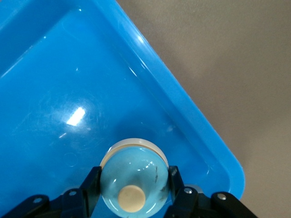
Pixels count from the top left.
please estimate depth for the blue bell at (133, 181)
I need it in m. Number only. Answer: 0.125
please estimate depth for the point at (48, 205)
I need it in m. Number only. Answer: 0.105
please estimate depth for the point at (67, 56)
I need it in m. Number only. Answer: 0.169
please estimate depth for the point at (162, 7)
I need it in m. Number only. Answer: 0.165
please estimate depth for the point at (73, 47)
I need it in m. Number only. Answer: 0.168
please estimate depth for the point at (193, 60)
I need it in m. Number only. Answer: 0.174
